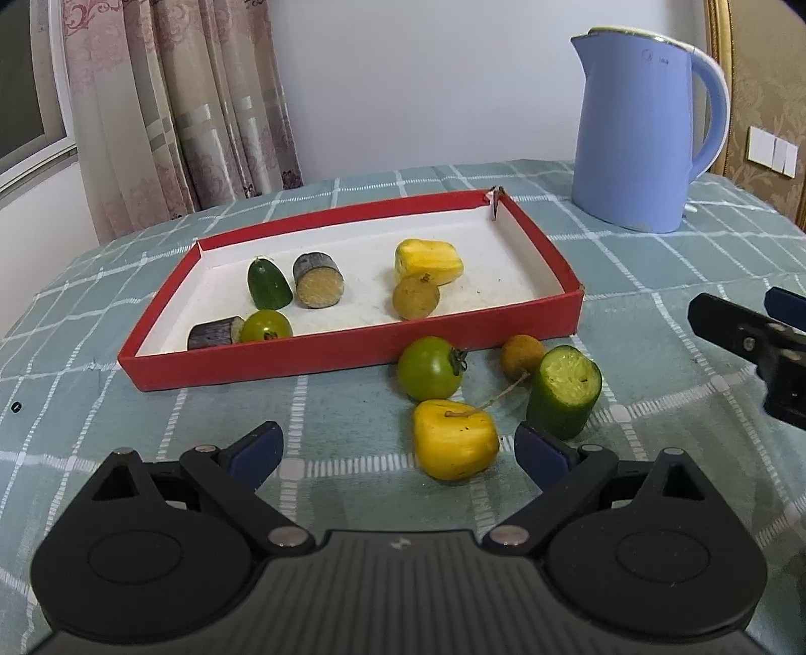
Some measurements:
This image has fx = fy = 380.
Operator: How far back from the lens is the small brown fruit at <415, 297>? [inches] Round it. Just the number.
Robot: 10
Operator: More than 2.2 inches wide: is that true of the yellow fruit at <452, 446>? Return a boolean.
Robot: False
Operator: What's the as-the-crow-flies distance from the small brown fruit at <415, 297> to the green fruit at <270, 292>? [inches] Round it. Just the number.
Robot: 4
